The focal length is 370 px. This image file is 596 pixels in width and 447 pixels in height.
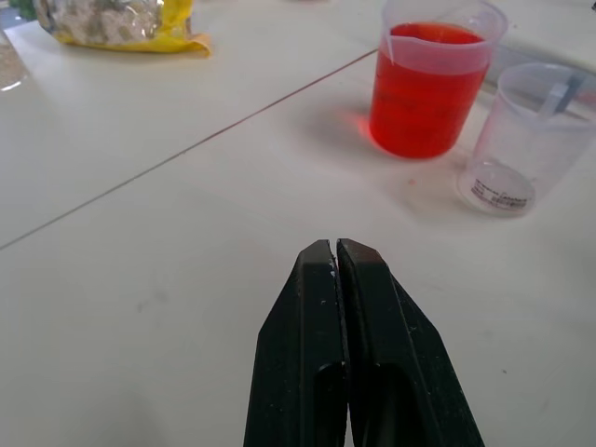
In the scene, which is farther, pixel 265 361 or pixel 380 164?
pixel 380 164

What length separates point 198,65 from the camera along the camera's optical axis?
1.358 feet

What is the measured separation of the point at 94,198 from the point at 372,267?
0.937ft

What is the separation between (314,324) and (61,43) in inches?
21.29

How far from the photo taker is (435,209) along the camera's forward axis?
0.288 m

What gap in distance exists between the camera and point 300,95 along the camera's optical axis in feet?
1.230

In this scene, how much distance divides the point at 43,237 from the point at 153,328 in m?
0.125

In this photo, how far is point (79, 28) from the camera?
1.323ft

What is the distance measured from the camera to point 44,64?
41.9cm

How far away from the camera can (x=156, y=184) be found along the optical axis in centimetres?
30.2

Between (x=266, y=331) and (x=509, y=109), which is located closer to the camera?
(x=266, y=331)

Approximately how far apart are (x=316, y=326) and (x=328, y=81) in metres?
0.370

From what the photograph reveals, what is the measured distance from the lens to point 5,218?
0.285m

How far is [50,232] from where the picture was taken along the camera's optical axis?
0.277 meters

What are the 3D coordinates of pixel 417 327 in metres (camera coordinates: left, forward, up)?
(-0.021, 0.067, -0.018)

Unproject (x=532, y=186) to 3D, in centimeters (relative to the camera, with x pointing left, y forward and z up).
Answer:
(-16.8, 26.2, 3.0)

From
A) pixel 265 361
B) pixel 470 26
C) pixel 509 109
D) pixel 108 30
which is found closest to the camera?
pixel 265 361

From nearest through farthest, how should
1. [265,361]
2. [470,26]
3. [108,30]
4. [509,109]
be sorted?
1. [265,361]
2. [509,109]
3. [470,26]
4. [108,30]

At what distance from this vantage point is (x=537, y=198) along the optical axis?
27.1cm

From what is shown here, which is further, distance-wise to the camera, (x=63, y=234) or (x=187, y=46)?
(x=187, y=46)

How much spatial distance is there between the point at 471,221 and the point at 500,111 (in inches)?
3.27

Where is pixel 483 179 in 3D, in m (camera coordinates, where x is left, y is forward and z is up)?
(-0.139, 0.275, 0.037)

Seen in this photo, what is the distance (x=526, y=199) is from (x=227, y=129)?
0.846ft
